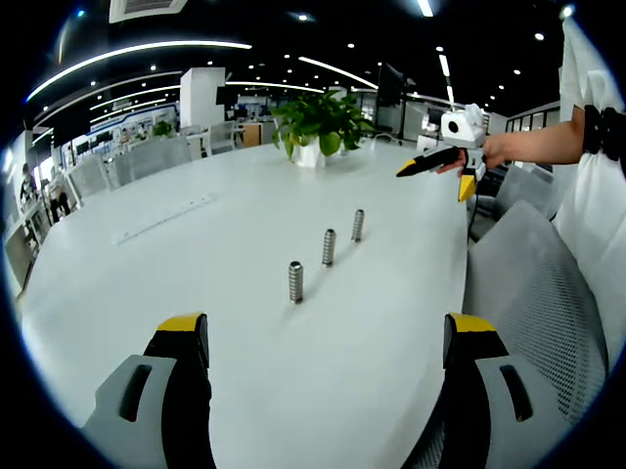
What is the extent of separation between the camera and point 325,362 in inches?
6.85

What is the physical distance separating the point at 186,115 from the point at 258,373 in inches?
242.04

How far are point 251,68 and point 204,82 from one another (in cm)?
145.6

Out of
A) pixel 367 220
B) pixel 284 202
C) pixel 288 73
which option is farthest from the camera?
pixel 288 73

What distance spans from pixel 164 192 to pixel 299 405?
0.680 m

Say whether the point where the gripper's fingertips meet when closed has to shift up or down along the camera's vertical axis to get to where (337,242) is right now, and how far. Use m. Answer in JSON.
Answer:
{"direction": "up", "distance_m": 0.034}

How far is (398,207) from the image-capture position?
0.494 m

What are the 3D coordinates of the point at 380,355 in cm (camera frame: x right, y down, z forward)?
(6.2, 13.3, 18.1)

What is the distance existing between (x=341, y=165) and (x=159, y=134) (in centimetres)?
298.5

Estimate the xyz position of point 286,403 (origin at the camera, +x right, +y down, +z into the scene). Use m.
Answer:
(-0.032, 0.156, 0.134)

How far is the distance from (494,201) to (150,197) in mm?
1982

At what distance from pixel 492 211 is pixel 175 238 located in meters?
1.880

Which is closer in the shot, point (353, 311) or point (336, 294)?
point (353, 311)

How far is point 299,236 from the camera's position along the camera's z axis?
36.2cm

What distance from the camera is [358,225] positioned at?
13.37 inches

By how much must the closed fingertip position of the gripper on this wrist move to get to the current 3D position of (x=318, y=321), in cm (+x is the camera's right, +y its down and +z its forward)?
(-0.7, 4.7, 10.2)

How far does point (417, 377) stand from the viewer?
0.154 m

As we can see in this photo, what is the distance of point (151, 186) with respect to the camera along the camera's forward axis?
0.586 metres

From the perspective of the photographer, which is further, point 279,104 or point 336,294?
point 279,104

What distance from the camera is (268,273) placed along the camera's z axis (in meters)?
0.280

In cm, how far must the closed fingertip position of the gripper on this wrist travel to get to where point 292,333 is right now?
10.8

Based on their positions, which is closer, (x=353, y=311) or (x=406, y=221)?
(x=353, y=311)

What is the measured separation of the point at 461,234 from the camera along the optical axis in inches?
15.71

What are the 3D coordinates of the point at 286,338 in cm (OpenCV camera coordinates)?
(-3.8, 11.7, 19.6)

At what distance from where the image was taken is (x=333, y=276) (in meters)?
0.283

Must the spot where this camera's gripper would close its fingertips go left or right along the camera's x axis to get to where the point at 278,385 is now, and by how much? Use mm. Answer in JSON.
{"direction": "left", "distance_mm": 44}

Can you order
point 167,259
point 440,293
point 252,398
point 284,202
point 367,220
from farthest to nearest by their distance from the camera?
point 284,202 → point 367,220 → point 167,259 → point 440,293 → point 252,398
